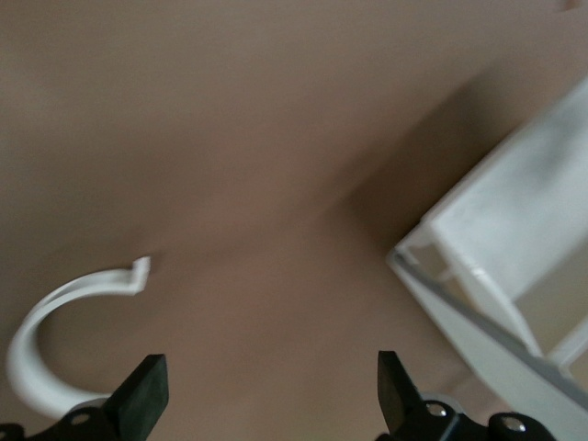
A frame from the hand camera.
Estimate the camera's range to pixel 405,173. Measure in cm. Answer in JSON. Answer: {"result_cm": 42.5}
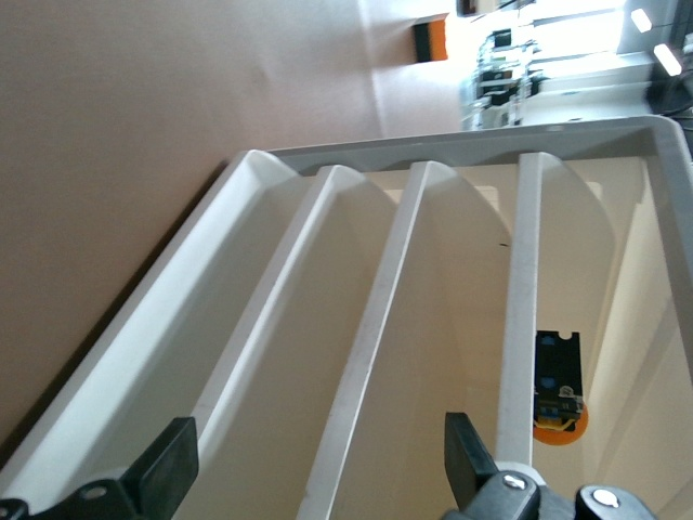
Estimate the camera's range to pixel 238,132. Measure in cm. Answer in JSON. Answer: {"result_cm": 33.3}
